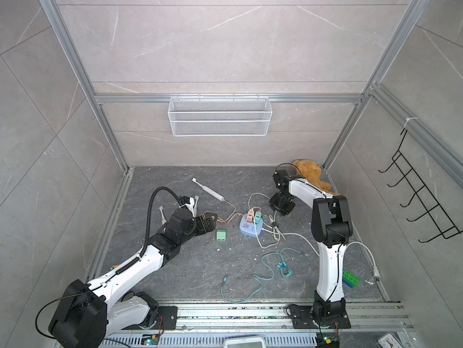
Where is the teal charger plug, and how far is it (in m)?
(258, 215), 0.936 m
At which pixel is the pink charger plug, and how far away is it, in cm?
(250, 215), 93.6 cm
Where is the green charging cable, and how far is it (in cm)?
(297, 250), 91.3 cm
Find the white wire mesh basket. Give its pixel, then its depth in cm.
(232, 119), 90.0 cm
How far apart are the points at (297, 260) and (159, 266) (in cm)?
59.7
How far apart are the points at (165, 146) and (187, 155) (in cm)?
13.4
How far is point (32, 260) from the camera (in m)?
0.652
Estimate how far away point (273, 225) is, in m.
0.976
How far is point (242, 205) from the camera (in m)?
1.063
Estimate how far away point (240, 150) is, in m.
1.180
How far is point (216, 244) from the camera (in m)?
0.936
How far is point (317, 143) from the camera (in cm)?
113.9
